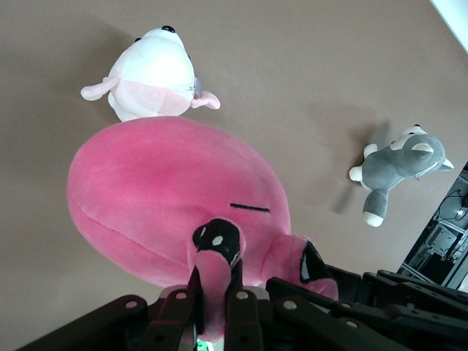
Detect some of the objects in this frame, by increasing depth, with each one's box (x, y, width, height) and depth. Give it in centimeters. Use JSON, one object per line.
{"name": "white plush toy", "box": [81, 26, 139, 95], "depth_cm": 31.4}
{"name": "gray plush toy", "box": [349, 124, 104, 103], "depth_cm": 60.4}

